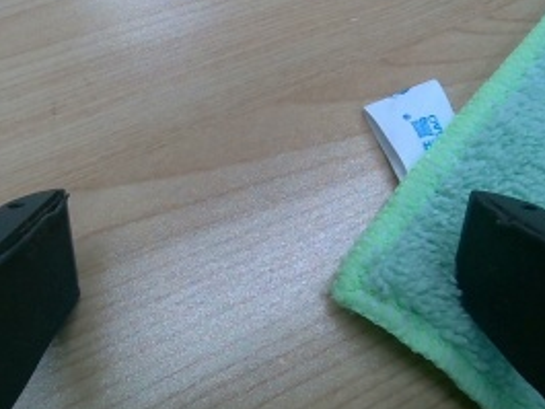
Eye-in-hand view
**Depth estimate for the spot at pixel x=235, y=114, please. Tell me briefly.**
Its depth is about 12.0 centimetres.

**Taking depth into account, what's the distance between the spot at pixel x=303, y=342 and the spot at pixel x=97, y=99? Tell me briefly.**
roughly 8.2 centimetres

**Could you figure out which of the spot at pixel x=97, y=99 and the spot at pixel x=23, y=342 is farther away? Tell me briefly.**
It's the spot at pixel x=97, y=99.

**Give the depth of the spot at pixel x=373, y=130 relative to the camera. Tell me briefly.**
Estimated at 12.1 centimetres.

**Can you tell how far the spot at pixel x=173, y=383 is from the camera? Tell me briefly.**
It's about 8.9 centimetres away.

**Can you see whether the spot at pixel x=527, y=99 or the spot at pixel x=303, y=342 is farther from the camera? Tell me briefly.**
The farther one is the spot at pixel x=527, y=99.

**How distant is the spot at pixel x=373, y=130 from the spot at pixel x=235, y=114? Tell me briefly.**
Approximately 3.7 centimetres.

